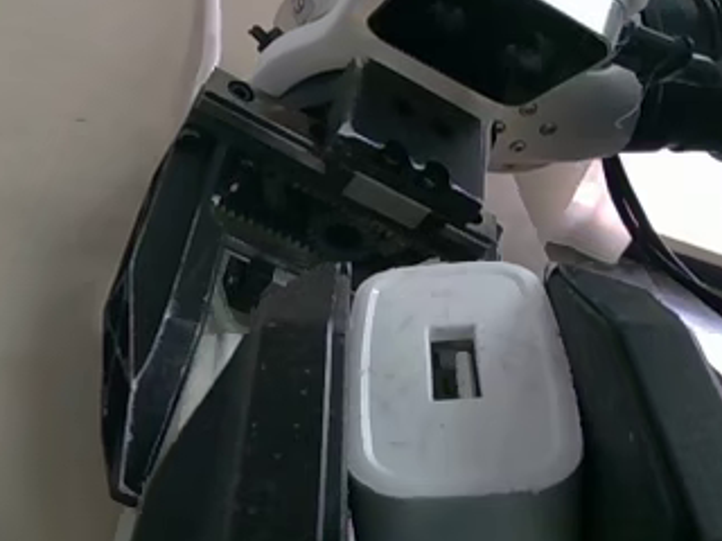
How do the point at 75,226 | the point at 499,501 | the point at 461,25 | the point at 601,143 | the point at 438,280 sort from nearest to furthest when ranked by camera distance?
the point at 499,501
the point at 438,280
the point at 461,25
the point at 75,226
the point at 601,143

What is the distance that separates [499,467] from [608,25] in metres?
0.11

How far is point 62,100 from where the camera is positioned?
27.8cm

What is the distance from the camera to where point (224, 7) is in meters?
0.40

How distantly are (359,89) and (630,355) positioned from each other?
13.0cm

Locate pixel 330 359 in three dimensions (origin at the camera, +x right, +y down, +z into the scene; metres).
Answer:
(-0.003, 0.008, 0.079)

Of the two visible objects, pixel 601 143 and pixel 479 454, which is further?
pixel 601 143

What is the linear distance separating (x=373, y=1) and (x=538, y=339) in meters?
0.12

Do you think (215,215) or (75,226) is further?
(75,226)

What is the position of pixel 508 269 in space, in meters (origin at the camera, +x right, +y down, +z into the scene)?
(0.016, 0.000, 0.097)

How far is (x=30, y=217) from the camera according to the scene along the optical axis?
22.4cm

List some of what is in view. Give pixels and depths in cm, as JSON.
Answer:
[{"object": "white charger", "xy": [461, 431], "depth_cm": 7.9}]

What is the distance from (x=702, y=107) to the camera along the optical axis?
286mm

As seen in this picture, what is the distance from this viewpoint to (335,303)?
0.09 m

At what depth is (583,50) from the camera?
0.552 ft

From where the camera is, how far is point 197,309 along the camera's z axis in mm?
164

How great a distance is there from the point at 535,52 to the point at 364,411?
4.47 inches

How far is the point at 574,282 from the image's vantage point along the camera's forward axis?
0.09 meters
